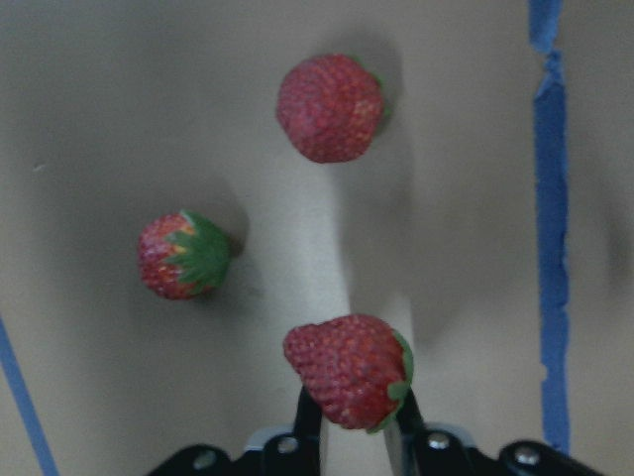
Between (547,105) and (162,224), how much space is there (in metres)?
0.129

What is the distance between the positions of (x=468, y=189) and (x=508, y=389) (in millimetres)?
76

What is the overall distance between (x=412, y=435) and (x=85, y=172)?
15.0 centimetres

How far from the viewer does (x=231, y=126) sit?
162mm

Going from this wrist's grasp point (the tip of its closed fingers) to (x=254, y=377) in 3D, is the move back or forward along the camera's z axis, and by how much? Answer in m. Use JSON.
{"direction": "forward", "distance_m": 0.027}

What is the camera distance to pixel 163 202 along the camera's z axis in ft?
0.574

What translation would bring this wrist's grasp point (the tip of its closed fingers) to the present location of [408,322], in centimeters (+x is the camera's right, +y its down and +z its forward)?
(2.1, -2.7, 0.9)

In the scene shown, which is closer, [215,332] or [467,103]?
[467,103]

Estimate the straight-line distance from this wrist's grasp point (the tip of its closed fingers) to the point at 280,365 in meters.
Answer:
0.037

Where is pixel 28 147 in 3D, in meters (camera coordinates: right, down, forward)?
(-0.114, -0.036, 0.179)

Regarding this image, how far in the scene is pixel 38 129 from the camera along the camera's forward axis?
17.6 cm

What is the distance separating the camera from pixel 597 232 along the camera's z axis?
0.149 m

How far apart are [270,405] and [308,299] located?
0.166ft

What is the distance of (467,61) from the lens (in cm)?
14.3

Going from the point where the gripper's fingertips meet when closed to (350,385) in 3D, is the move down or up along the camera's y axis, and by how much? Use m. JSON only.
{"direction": "up", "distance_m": 0.020}

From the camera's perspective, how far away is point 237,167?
0.166 metres

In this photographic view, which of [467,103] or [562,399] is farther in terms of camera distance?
[562,399]

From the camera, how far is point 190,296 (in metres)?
0.161

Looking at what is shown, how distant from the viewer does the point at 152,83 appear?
0.163 m

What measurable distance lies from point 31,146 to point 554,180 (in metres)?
0.192

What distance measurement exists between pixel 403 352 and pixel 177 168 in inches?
4.10

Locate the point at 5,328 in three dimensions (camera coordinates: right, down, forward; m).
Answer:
(-0.141, 0.040, 0.206)

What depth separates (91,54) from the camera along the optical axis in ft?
0.540

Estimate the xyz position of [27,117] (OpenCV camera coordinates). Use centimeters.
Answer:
(-11.2, -4.7, 17.6)

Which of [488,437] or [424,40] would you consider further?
[488,437]
